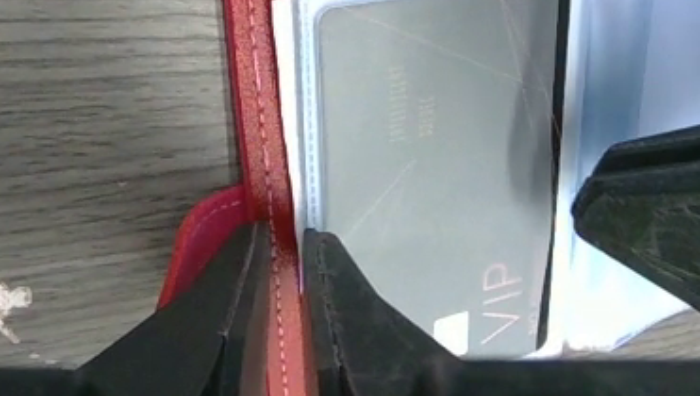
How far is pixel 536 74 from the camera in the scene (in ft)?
0.54

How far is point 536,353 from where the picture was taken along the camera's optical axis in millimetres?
192

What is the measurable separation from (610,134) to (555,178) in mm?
16

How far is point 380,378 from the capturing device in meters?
0.08

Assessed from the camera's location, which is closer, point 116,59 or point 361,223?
point 116,59

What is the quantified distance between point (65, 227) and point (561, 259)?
0.11 metres

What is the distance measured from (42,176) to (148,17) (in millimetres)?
31

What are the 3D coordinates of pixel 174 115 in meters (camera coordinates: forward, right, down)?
(0.138, -0.030, -0.014)

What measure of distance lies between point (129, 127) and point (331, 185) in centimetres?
3.8

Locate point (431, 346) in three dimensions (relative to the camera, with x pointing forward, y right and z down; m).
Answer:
(0.092, 0.009, 0.016)

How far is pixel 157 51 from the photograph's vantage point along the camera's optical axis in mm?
133

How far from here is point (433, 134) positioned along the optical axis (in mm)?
157

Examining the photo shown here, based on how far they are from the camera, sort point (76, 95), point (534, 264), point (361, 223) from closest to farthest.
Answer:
1. point (76, 95)
2. point (361, 223)
3. point (534, 264)

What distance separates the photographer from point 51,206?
0.13 metres

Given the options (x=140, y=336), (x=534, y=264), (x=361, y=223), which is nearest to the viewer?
(x=140, y=336)

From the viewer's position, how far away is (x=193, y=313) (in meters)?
0.10

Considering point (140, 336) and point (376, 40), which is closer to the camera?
point (140, 336)

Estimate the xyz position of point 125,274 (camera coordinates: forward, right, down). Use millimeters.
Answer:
(145, -40, 14)

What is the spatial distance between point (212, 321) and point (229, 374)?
0.01 m

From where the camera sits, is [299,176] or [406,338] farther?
[299,176]

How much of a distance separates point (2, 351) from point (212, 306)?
0.190 ft

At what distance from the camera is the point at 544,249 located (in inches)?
7.12

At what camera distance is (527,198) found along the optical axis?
0.568 ft
